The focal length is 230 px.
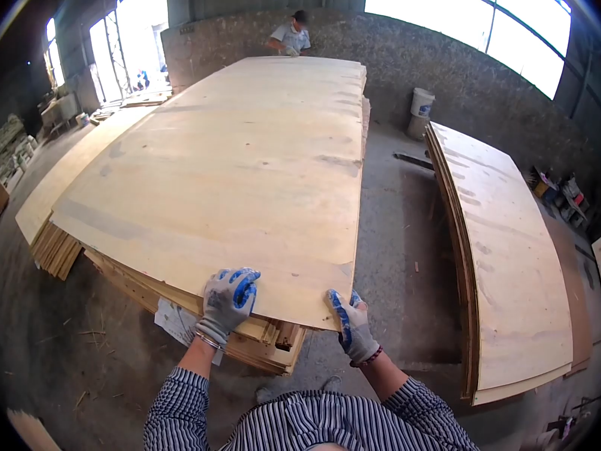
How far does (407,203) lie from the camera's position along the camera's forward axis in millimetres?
1913

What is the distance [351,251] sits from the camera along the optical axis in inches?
20.21

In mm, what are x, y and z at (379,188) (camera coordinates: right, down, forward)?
(746, -353, 2088)

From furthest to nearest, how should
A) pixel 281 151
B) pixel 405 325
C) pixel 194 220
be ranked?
pixel 405 325, pixel 281 151, pixel 194 220

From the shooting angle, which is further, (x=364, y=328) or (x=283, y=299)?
(x=283, y=299)

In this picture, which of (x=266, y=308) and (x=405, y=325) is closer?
(x=266, y=308)

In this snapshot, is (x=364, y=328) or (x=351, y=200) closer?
(x=364, y=328)

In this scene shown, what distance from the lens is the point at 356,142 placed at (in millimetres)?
785

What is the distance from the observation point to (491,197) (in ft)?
4.553

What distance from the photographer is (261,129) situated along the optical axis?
838 millimetres

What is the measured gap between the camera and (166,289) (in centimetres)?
44.7

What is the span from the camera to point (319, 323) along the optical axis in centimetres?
41.4

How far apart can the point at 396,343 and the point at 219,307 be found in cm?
134.4

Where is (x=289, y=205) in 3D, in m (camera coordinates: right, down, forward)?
(-0.028, -0.052, 0.594)

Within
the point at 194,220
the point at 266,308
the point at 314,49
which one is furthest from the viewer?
the point at 314,49

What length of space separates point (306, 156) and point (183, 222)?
43.1cm

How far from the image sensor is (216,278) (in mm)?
414

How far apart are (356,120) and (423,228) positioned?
1.238m

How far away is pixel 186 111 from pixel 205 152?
513 mm

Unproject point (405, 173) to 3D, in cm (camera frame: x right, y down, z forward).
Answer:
(109.8, -53.8, 219.0)

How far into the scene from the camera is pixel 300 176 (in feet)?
2.188

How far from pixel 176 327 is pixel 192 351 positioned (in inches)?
5.52

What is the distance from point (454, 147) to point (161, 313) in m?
2.375
